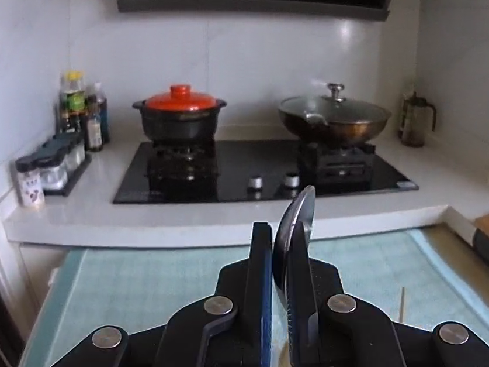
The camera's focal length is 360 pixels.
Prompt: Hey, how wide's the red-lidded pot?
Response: 20 cm.

